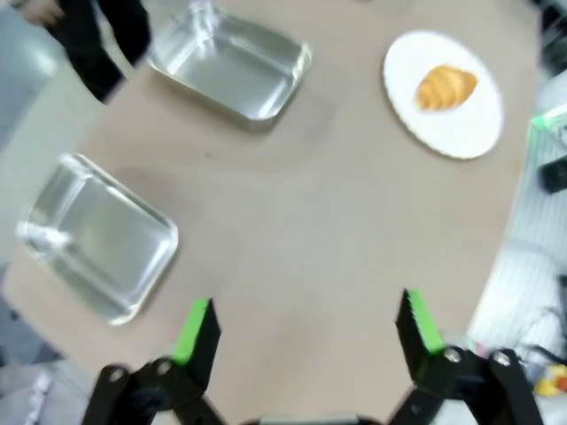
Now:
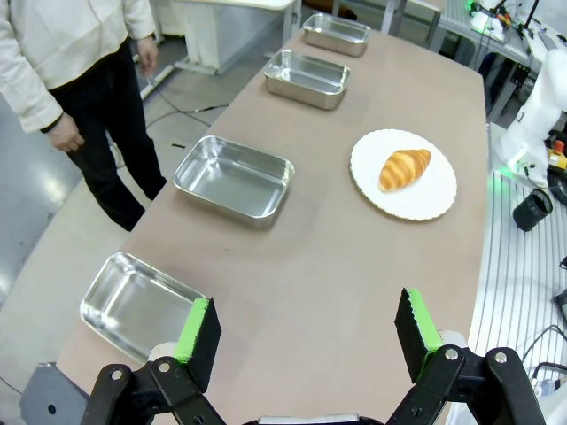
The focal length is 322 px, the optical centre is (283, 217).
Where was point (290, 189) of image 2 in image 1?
[302, 84]
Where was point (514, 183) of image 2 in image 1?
[543, 138]
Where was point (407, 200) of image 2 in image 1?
[443, 128]
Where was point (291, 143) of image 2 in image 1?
[311, 28]
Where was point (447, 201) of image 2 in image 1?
[488, 141]
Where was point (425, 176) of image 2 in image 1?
[467, 104]
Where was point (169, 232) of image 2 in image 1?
[139, 125]
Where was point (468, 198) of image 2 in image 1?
[508, 144]
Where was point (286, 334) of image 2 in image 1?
[271, 273]
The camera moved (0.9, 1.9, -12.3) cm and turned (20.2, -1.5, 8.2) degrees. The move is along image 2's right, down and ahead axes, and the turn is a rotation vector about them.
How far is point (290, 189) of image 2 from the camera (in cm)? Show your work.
Match in image 1: (302, 84)
Lens distortion: too large to triangulate
Depth ≈ 57.6 cm
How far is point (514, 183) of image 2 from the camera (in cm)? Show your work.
Match in image 1: (543, 138)
Lens distortion: too large to triangulate
Depth ≈ 81.8 cm
